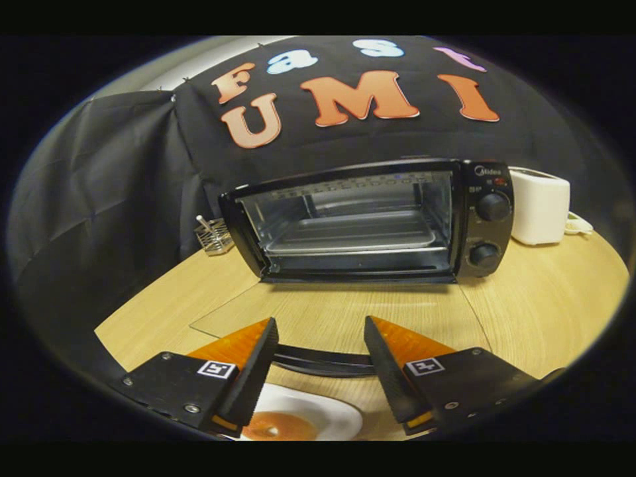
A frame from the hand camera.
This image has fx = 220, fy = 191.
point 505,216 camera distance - 18.7 centimeters.
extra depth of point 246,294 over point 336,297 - 6.4 centimeters.
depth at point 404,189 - 44.5 centimeters.
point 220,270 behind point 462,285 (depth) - 26.0 centimeters.
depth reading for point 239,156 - 91.3 centimeters.
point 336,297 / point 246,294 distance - 18.4 centimeters.
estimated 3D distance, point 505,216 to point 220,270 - 61.3 centimeters.
